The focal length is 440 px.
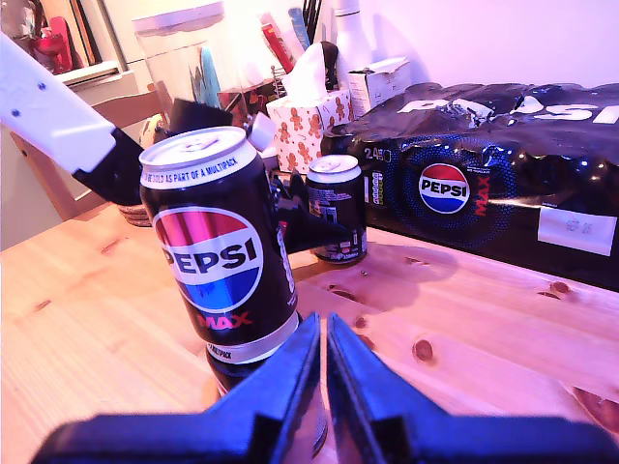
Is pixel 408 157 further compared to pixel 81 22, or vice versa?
pixel 81 22

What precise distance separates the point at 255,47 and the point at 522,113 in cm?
64.3

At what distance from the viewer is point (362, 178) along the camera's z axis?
1.609 feet

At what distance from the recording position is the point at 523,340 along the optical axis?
0.366 m

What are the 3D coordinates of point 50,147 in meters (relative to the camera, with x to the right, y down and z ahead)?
(-0.221, -0.073, 0.367)

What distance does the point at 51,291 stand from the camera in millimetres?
588

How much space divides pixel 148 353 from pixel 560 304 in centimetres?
39.4

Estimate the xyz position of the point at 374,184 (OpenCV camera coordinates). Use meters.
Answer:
(0.072, -0.062, 0.536)

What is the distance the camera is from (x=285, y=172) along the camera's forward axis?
0.804 meters

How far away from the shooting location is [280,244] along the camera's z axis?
243 millimetres

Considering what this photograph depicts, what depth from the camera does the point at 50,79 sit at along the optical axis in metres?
0.356

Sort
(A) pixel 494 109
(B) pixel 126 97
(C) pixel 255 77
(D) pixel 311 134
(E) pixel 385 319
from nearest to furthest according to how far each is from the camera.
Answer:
(E) pixel 385 319, (A) pixel 494 109, (D) pixel 311 134, (B) pixel 126 97, (C) pixel 255 77

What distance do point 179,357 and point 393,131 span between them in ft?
1.127

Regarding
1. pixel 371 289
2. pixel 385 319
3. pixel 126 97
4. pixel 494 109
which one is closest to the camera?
pixel 385 319

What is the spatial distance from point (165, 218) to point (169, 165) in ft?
0.089

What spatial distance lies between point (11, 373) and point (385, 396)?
507 millimetres

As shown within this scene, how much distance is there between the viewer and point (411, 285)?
0.455 metres

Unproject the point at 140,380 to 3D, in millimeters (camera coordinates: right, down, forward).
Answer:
(-163, 136, 410)

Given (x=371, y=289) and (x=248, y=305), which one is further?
(x=371, y=289)

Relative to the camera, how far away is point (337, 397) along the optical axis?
10.5 centimetres

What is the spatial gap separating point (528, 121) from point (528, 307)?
205mm

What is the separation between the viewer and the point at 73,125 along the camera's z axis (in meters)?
0.373

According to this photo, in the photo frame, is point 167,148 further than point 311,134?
No
